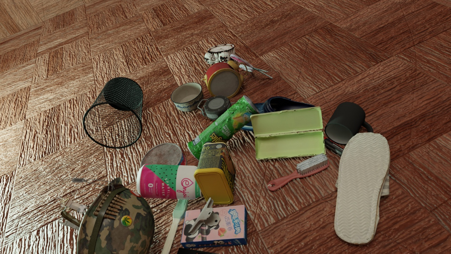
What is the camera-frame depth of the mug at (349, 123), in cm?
85.6
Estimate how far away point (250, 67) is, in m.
1.16
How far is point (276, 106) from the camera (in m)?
0.91
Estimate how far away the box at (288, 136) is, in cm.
86.8
